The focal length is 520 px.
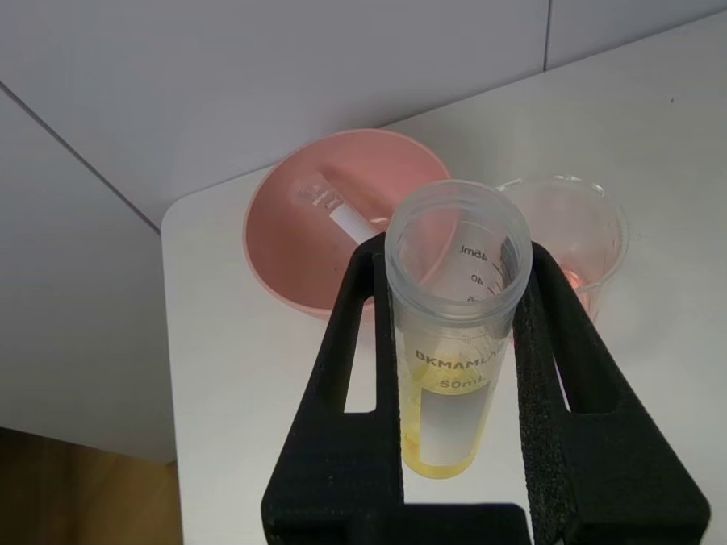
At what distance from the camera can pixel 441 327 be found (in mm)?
106

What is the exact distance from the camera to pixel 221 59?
0.387m

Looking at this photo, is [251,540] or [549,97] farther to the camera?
[549,97]

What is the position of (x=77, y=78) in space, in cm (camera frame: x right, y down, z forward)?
(-19.6, -13.4, 37.2)

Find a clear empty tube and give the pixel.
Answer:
(336,215)

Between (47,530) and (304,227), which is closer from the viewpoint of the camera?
(304,227)

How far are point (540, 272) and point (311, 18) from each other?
1.087 ft

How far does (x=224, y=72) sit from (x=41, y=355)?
1.531 feet

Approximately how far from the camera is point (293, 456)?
74 mm

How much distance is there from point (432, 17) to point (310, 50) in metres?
0.099

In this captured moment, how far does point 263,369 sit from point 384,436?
1.131 ft

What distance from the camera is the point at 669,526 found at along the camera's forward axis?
6.1 centimetres

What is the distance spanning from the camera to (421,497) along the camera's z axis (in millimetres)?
339

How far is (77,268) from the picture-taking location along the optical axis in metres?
0.541

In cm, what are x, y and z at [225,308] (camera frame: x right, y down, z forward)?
(-11.3, 3.0, 44.0)

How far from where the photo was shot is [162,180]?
472 mm

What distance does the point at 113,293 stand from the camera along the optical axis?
597 mm

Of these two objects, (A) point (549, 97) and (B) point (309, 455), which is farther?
(A) point (549, 97)
